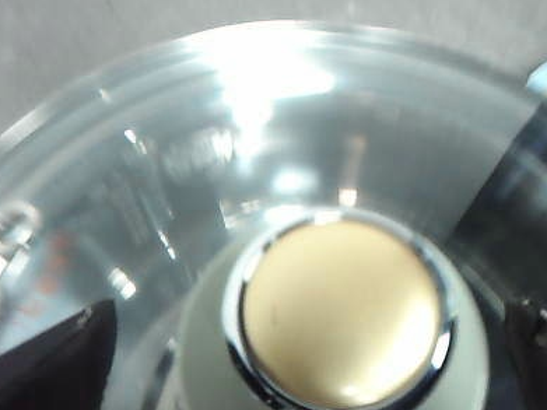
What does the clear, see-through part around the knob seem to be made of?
Glass or clear plastic

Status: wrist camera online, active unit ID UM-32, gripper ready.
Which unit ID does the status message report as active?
The active unit ID is UM-32.

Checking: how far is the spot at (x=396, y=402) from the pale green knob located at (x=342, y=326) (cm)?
around 1.7 centimetres

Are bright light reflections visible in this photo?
Yes, there are several.

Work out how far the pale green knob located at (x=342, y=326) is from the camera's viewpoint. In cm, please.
around 12.3 centimetres

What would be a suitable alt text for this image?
A close-up view of a clear lid with a round, gold-topped knob, seen from a gripper's camera.

